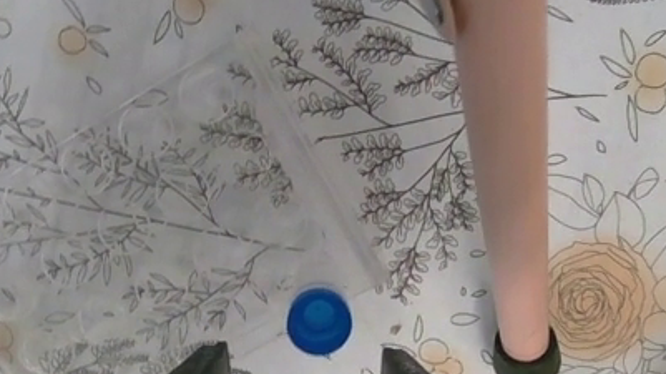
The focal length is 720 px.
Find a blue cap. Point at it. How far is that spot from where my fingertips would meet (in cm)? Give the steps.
Where the fingertips would meet: pixel (301, 364), depth: about 14.9 cm
Blue cap: pixel (321, 316), depth: about 14.8 cm
Forward = object depth - fingertip depth = 14.8 - 14.9 = -0.1 cm
Right of the fingertips: about 0.4 cm
Down from the fingertips: about -1.0 cm
Distance = sqrt(forward^2 + right^2 + down^2) = sqrt((-0.1)^2 + 0.4^2 + (-1.0)^2) = 1.1 cm
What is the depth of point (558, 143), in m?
0.214
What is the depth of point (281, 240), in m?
0.223
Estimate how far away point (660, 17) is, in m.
0.206
